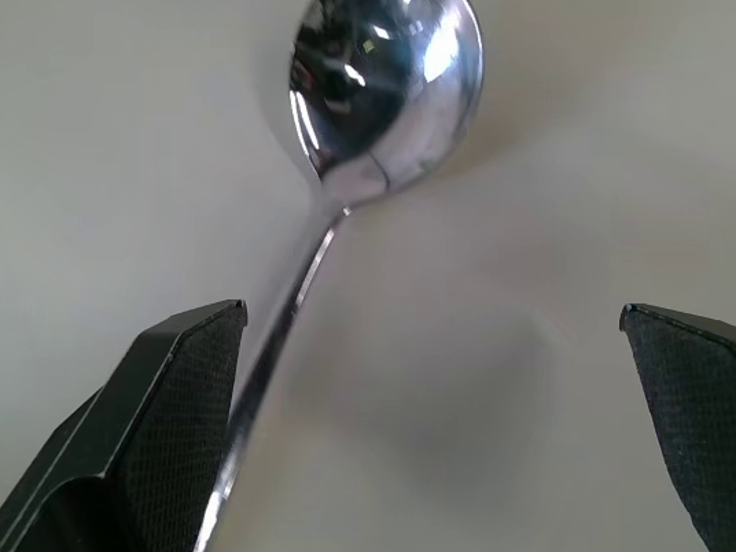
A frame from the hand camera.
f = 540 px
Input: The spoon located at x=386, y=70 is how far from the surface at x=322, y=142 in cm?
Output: 2.1
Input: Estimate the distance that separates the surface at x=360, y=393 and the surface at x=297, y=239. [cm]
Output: 3.8
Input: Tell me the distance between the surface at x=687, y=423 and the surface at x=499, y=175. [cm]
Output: 6.6
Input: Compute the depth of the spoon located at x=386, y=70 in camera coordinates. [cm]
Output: 11.6
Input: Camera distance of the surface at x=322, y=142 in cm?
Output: 12.1
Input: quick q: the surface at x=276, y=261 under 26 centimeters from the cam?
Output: Yes.
